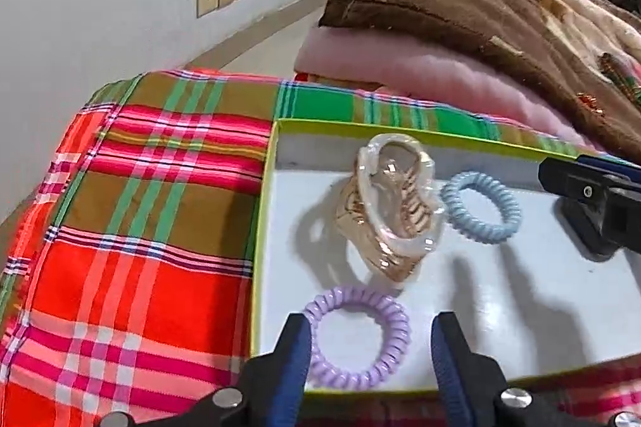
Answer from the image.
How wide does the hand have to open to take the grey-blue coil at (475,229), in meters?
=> 0.05
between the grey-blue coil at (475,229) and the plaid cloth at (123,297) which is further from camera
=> grey-blue coil
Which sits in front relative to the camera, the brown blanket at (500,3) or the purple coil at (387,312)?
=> purple coil
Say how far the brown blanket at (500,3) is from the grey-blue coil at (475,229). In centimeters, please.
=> 43
